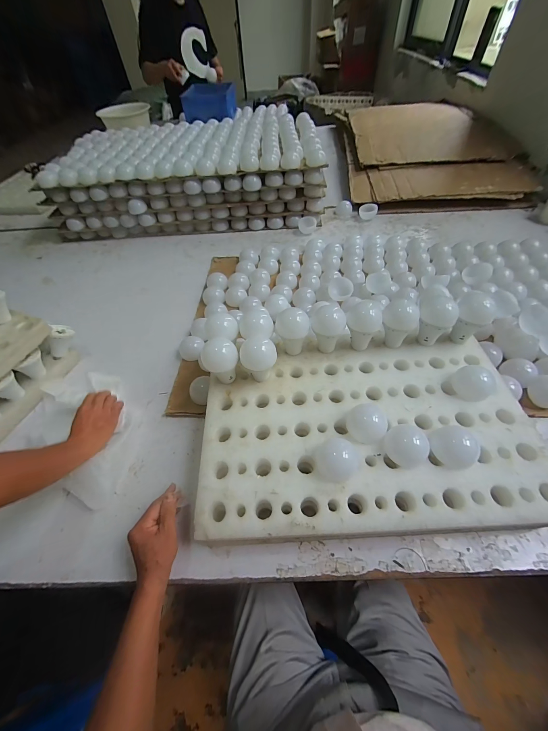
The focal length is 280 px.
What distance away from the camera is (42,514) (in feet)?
1.63

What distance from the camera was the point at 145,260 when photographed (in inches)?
38.82

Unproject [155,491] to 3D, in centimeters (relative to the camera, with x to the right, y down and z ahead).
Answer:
(-22.2, 23.6, 51.7)

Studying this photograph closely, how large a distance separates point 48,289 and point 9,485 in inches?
32.30

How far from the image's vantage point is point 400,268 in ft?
2.68

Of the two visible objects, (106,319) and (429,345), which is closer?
(429,345)

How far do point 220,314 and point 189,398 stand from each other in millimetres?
205

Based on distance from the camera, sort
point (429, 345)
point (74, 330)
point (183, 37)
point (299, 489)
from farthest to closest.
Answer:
point (183, 37), point (74, 330), point (429, 345), point (299, 489)

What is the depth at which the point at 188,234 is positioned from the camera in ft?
3.57

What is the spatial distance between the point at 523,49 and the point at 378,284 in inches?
54.48

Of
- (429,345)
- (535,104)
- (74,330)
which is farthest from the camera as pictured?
(535,104)

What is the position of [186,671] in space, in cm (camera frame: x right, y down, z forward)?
(-28.3, 99.5, 89.4)

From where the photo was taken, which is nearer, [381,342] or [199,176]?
[381,342]

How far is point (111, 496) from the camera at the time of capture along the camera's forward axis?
0.50 m

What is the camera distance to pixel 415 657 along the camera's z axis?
1.448 feet

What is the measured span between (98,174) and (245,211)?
512mm

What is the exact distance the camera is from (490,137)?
45.73 inches

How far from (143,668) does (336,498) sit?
0.31m

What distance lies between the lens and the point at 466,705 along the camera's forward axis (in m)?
0.89

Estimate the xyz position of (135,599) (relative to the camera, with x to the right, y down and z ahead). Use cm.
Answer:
(-18.3, 31.0, 36.4)

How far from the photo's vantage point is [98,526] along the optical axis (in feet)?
1.58

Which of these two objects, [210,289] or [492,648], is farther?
[492,648]

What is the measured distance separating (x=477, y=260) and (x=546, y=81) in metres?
0.93
